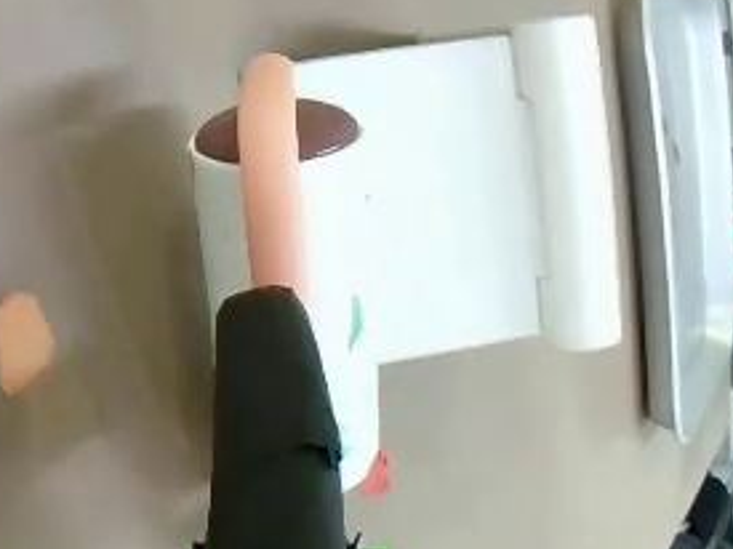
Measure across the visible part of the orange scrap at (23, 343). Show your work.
Physical span ≈ 2.2 cm
Edges: (16, 295), (29, 384)
Span in the image = sqrt((29 - 16)^2 + (384 - 295)^2) = 90 px
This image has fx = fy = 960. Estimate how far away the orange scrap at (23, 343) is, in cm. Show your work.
Depth = focal length * physical span / span in the image = 960 * 2.2 / 90 = 23.5 cm
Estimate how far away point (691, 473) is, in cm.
87.9
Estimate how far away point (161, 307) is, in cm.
26.7
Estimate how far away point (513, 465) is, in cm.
48.7
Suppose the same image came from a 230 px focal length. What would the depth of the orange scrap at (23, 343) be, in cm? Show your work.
Depth = focal length * physical span / span in the image = 230 * 2.2 / 90 = 5.6 cm
